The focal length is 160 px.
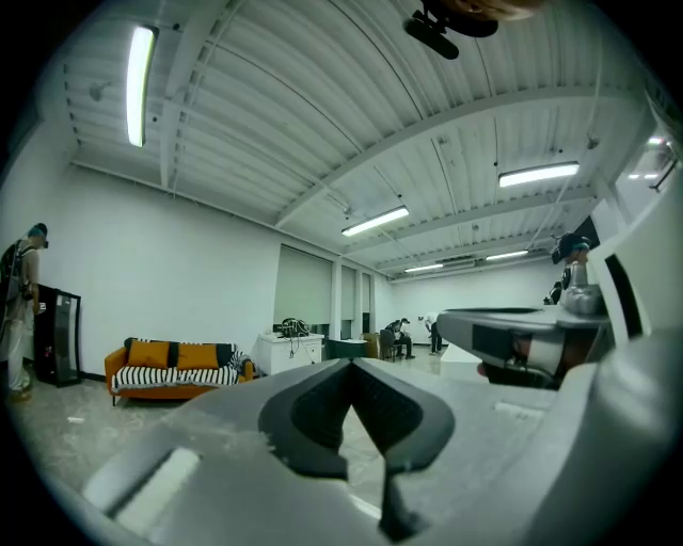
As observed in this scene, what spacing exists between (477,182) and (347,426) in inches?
131.65

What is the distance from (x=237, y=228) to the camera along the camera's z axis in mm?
2296

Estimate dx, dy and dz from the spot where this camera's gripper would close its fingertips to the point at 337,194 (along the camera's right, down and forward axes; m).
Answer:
(-0.114, -1.117, 1.791)

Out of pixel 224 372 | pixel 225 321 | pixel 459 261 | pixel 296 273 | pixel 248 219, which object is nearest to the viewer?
pixel 224 372

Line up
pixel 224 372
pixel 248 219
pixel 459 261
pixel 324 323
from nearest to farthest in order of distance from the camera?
pixel 224 372 → pixel 248 219 → pixel 324 323 → pixel 459 261

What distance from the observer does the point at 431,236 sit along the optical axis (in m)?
3.210

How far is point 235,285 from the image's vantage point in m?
2.190

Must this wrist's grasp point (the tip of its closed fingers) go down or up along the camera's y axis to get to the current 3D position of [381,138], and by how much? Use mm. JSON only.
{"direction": "up", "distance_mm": 1481}

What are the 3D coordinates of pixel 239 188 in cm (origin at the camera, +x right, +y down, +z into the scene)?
(-154.3, -131.1, 190.8)

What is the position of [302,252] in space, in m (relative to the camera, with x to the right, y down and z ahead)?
(-0.937, -0.564, 3.372)

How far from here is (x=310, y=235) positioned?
10.589 feet

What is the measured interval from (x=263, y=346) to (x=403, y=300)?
4632 millimetres

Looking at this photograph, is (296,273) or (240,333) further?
(296,273)

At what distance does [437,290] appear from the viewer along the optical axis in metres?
4.833

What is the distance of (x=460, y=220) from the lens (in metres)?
2.357

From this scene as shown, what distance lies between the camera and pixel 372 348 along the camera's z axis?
12.552ft

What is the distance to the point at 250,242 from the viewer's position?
2455 mm

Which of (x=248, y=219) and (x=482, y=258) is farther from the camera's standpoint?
(x=482, y=258)

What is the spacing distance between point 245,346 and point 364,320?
336.6 cm

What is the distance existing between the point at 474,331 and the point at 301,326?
280.8cm

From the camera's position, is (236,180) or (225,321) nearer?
(236,180)

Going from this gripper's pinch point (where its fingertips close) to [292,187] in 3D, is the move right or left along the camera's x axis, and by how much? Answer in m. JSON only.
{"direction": "left", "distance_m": 0.748}

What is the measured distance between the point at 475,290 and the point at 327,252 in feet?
14.767

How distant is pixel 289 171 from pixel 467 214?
285.0cm

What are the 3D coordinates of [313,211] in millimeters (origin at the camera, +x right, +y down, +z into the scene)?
(-550, -1119, 2551)

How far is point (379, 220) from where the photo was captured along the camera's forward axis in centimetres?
223.6

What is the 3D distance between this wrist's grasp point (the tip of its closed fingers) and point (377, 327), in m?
4.994
